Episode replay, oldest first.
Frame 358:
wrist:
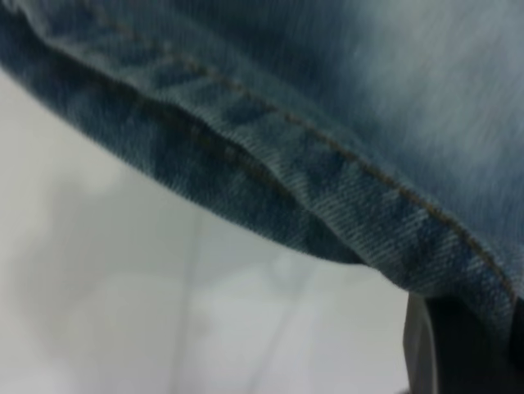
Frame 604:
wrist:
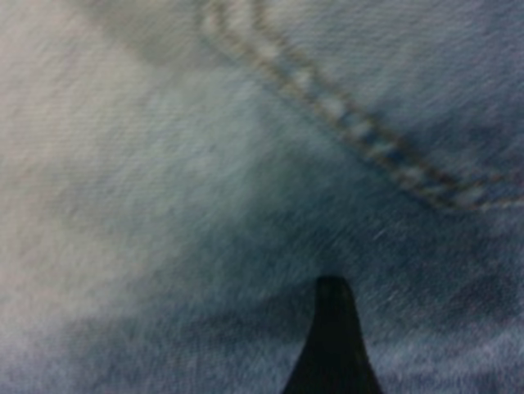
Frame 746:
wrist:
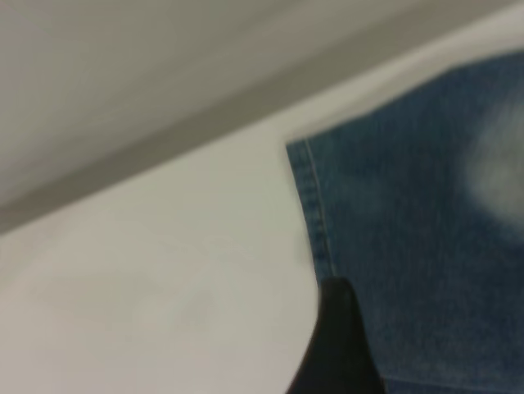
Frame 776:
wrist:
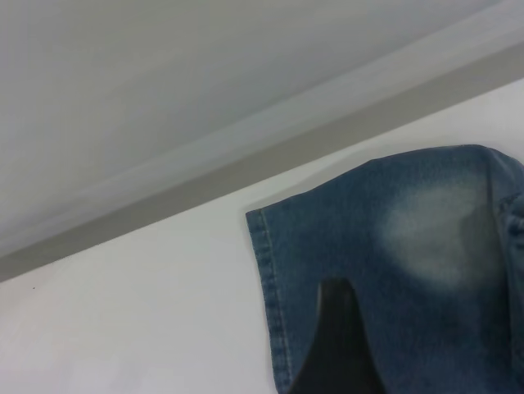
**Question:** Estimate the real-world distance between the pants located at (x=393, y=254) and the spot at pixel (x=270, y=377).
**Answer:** 16.0 centimetres

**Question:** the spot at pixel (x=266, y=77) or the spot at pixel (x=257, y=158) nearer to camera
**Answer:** The spot at pixel (x=266, y=77)

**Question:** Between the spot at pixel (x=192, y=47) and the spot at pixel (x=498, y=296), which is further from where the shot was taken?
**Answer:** The spot at pixel (x=498, y=296)

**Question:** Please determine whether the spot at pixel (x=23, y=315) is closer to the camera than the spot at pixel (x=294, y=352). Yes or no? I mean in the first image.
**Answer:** Yes

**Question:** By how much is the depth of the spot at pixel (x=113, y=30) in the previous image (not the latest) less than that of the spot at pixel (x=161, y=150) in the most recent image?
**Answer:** 16.6 centimetres

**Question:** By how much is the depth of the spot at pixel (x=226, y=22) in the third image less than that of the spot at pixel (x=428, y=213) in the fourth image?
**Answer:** 11.8 centimetres

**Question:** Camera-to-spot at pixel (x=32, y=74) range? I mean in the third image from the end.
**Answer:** 10.7 centimetres

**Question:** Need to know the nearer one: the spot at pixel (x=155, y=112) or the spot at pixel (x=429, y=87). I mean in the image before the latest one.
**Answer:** The spot at pixel (x=429, y=87)

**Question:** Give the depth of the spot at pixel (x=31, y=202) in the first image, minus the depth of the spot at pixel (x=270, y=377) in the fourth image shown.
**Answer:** -23.4 centimetres

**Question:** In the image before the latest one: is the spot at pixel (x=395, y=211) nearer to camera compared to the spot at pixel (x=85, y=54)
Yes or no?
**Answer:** No

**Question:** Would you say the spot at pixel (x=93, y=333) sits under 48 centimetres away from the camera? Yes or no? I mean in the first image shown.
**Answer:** Yes

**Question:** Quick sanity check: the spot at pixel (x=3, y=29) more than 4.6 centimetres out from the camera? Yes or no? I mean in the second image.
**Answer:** Yes

